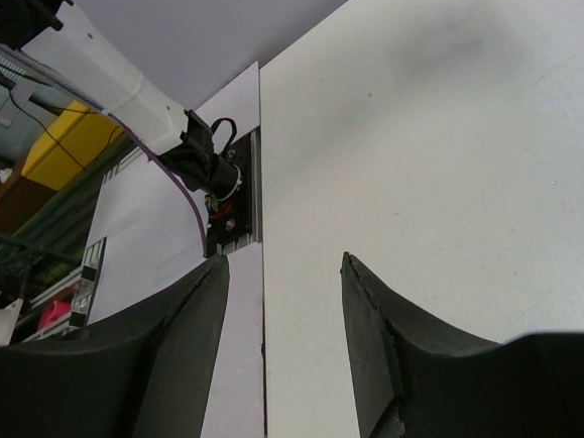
Prompt: Of the surface at (398, 117) and the surface at (219, 228), which one is farther from the camera?
Response: the surface at (219, 228)

Prompt: Could you check if the surface at (168, 305) is closer to the camera than 0.15 metres? Reply YES or NO.
Response: YES

Prompt: Tell me if the surface at (446, 151) is nearer to the camera than 0.76 metres. Reply YES or NO.
Response: YES

Prompt: Which is farther out, the surface at (553, 278) or the surface at (11, 11)?
Response: the surface at (11, 11)

Prompt: the depth at the surface at (73, 220)? Measure in metres.
Response: 3.77 metres

Prompt: Tell me the distance between the surface at (553, 278) and the surface at (11, 11). Measure in metres.
Response: 0.54 metres

